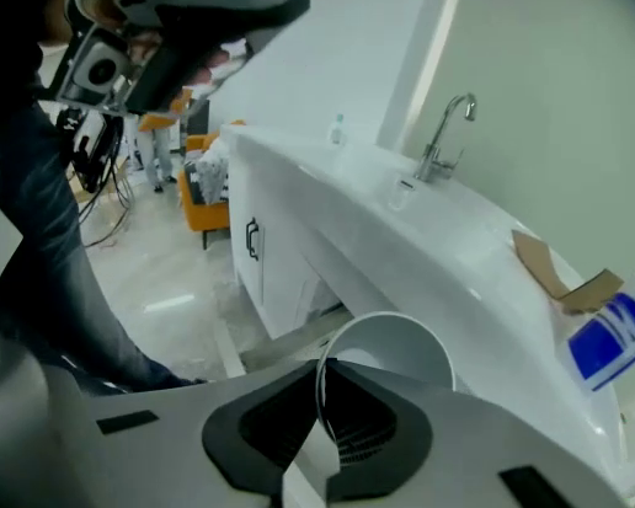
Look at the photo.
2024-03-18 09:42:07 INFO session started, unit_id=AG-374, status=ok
Which lies at the greater depth: the dark handle at (x=252, y=239) or the point at (x=214, y=295)? Tell me briefly.
the point at (x=214, y=295)
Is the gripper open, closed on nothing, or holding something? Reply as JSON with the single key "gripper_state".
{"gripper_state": "holding something"}
Is the point at (x=282, y=224) nearer than 20 cm to the camera or not? (Y/N)
N
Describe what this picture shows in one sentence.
A gripper holds a round white container beside a long white sink counter, with a person in jeans standing on the left and a room with orange seating behind.
The point at (x=224, y=229) further away than the point at (x=441, y=230)? (Y/N)
Y
Could you estimate how far the cup at (x=398, y=347) is from the camera, in centimeters? Answer in a sentence.
That's 11.7 cm.
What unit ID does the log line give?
The unit ID in the log line is AG-374.
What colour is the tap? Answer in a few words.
Silver, like chrome
